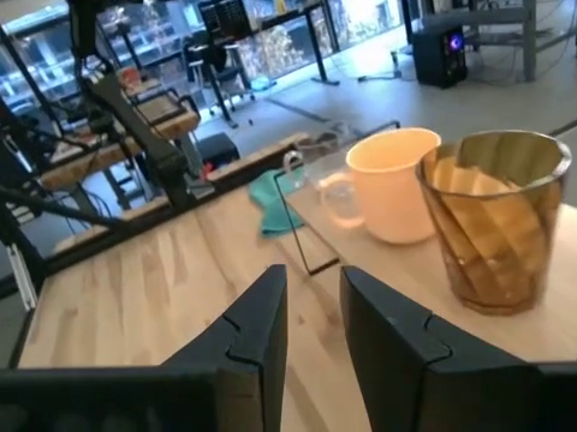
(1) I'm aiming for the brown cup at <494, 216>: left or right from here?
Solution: right
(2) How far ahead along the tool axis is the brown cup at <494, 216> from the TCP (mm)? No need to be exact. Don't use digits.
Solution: one hundred twenty-seven millimetres
